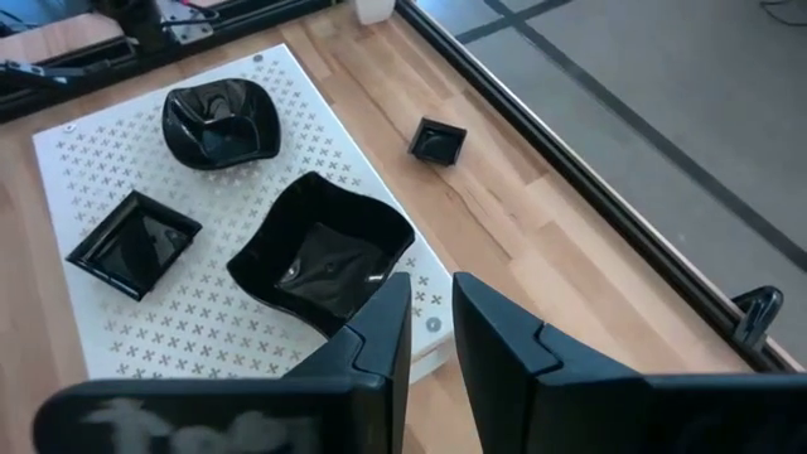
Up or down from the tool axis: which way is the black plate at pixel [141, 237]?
It's down in the gripper's frame.

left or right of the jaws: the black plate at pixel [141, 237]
Hmm, left.

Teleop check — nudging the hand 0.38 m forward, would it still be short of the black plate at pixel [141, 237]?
No

